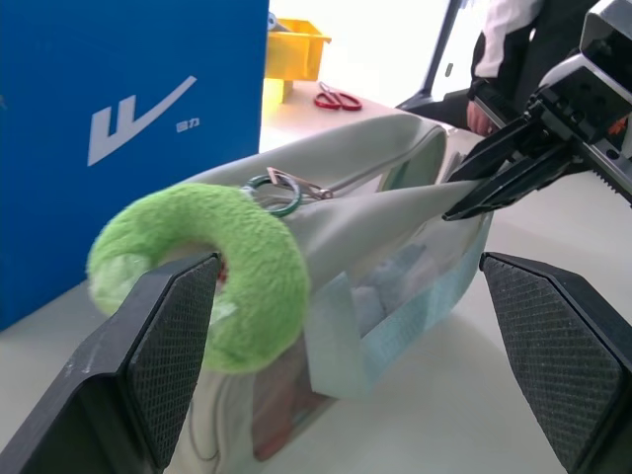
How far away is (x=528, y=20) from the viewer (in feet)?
2.643

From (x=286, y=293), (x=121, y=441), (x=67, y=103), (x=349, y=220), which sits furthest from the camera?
(x=67, y=103)

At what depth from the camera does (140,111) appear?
11.50 inches

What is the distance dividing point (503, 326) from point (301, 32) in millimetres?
718

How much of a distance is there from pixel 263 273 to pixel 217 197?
1.22 inches

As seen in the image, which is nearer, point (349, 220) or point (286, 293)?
point (286, 293)

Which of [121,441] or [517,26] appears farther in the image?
[517,26]

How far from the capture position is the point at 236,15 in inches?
13.39

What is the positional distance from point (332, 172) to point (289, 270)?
8.9 centimetres

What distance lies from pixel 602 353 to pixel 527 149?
17.4cm

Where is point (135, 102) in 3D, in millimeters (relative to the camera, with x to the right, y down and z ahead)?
(-133, -100, 285)

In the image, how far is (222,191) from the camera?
13.1cm

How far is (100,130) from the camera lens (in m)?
0.268

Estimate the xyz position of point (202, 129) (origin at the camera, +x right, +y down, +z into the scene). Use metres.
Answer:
(-0.105, -0.100, 0.359)

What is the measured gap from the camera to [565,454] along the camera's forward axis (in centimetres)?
6.8

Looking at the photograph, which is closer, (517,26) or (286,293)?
(286,293)

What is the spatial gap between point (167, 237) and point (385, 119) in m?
0.150

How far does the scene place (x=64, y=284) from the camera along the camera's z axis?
0.957 ft

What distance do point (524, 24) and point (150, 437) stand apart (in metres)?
1.005

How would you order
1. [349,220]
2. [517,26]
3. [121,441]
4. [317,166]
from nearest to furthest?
1. [121,441]
2. [349,220]
3. [317,166]
4. [517,26]

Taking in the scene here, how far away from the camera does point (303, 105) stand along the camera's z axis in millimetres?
693

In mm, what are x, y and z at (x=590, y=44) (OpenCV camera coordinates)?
(157, -110, 219)

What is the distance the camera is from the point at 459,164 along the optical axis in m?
0.204
